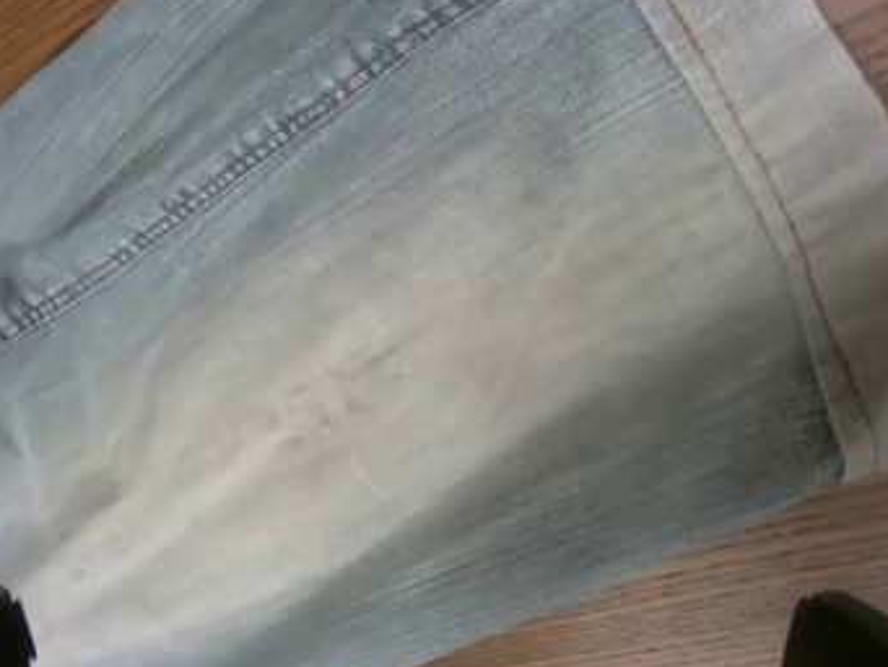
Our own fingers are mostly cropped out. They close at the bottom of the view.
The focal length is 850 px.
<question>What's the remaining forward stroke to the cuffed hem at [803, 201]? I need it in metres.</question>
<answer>0.138 m</answer>
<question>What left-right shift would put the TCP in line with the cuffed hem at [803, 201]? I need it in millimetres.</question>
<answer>right by 101 mm</answer>
